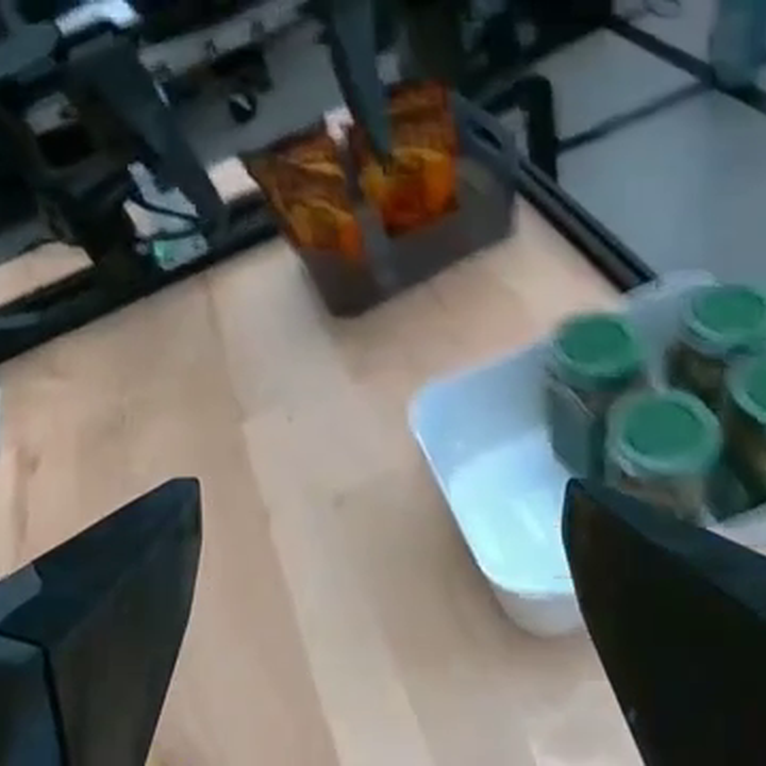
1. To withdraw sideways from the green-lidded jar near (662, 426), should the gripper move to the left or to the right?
left
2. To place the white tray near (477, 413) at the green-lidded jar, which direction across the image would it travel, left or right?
right
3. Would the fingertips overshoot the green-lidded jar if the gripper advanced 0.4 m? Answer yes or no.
yes
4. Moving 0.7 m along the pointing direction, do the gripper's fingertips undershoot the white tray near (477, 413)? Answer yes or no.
no
